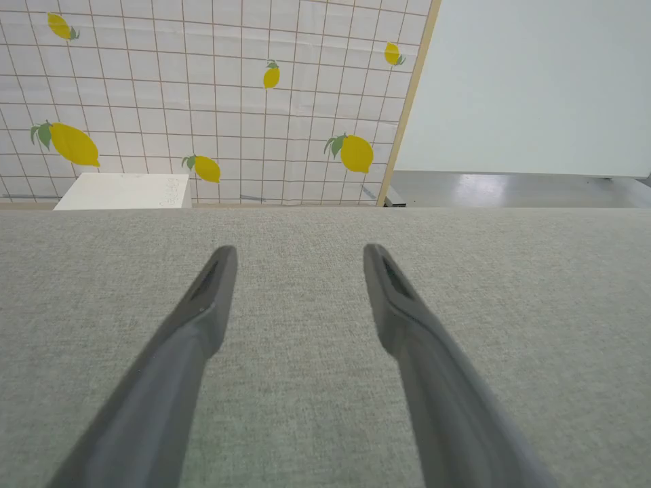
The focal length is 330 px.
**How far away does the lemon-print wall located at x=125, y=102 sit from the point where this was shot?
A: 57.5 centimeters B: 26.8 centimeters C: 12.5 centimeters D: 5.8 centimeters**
A

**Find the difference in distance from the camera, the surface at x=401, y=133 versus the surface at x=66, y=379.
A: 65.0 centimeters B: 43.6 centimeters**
A

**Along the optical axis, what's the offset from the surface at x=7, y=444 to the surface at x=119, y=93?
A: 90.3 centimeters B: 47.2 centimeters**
B

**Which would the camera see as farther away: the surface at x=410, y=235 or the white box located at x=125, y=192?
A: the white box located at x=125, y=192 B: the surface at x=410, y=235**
A

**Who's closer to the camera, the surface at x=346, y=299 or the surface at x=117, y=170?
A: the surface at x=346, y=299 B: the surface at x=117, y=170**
A

